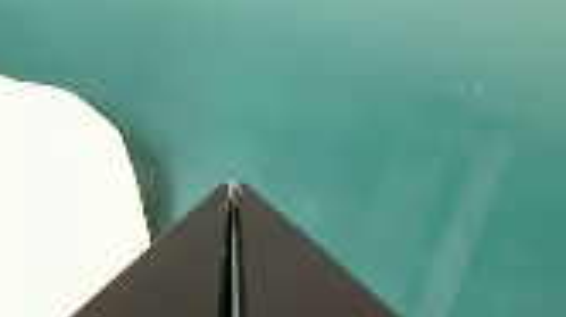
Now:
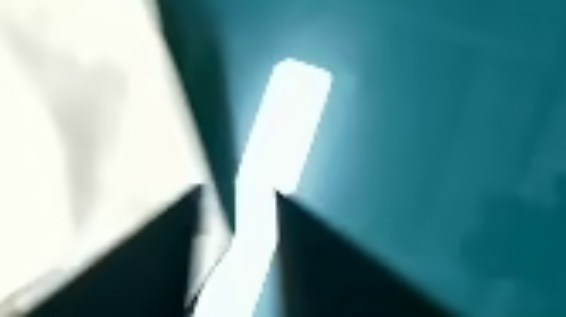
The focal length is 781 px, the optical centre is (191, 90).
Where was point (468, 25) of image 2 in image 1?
[361, 164]
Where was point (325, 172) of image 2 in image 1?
hidden
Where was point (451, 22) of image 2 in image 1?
[349, 161]
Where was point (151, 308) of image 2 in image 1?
on the gripper
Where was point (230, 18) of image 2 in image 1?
[186, 156]
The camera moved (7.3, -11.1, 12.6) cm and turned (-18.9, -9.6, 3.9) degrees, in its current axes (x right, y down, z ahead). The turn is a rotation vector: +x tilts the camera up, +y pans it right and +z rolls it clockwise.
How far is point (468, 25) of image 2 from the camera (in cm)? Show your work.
In image 1: (361, 164)
Lens distortion: small
Corrected for the turn = (361, 164) rotated by (18.9, 9.6, -3.9) degrees = (508, -119)
Disparity in y = -119 - 25 = -144 px
Pixels from centre = -119 - 90 = -209 px
Depth = (focal length * move down - pixels from centre * move ahead) / disparity = (781 * (-11.1) - (-209) * 12.6) / (-144) = (-8669.1 - (-2633.4)) / (-144) = -6035.7 / (-144) = 41.9 cm
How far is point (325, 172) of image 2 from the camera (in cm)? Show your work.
In image 1: hidden, so can't triangulate
Estimated depth: about 43.9 cm
